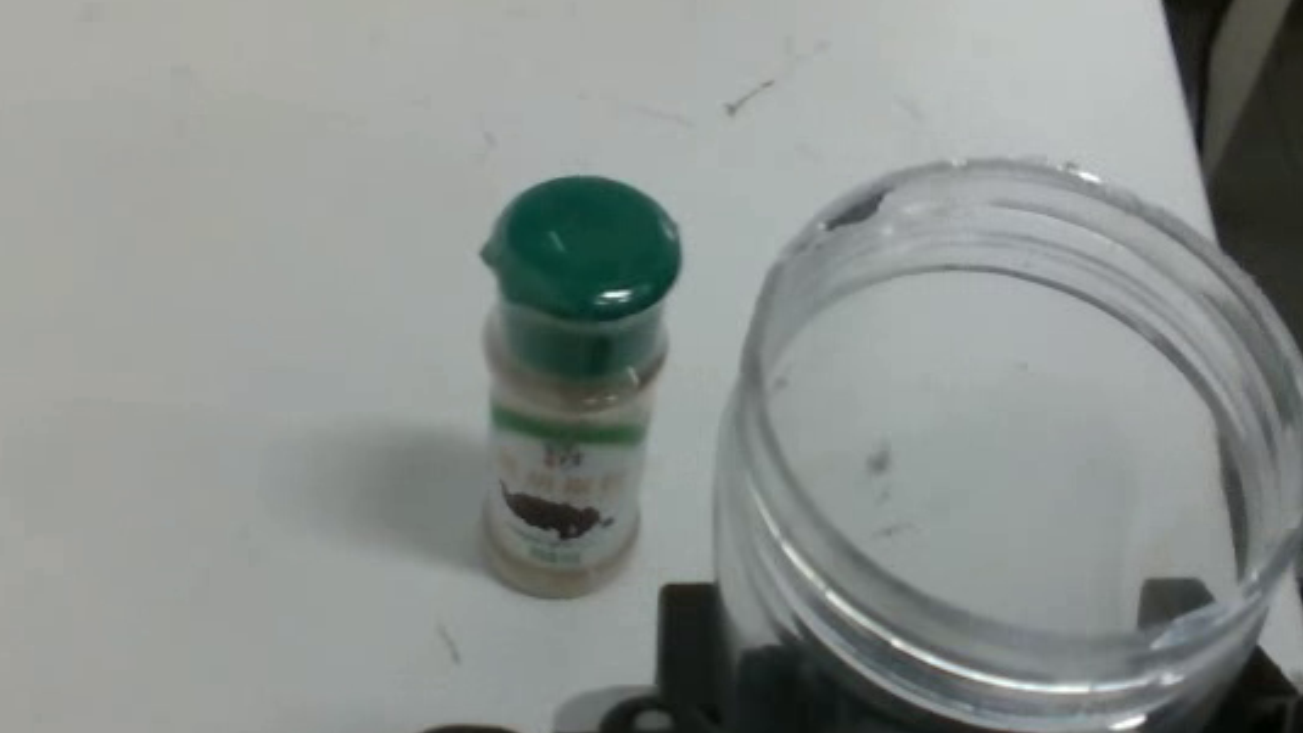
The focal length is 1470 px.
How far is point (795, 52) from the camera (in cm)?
47.0
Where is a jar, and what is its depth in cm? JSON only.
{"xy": [1094, 385], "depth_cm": 18.4}
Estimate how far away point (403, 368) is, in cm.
38.2
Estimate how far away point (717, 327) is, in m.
0.400
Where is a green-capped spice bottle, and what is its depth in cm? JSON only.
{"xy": [580, 252], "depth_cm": 27.4}
